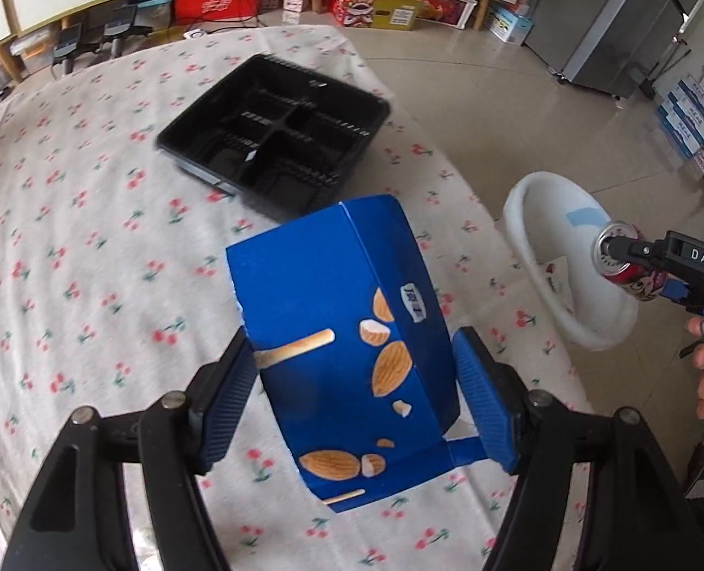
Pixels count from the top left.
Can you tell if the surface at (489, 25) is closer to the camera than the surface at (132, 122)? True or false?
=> false
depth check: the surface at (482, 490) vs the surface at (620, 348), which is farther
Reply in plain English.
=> The surface at (620, 348) is farther.
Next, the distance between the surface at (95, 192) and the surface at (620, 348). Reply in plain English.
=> About 973 millimeters, straight-line.
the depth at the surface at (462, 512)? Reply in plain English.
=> It's 148 millimeters away.
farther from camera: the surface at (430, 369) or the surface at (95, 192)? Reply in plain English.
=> That would be the surface at (95, 192).
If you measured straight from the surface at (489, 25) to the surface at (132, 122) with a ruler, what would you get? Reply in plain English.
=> Looks like 1681 millimeters.
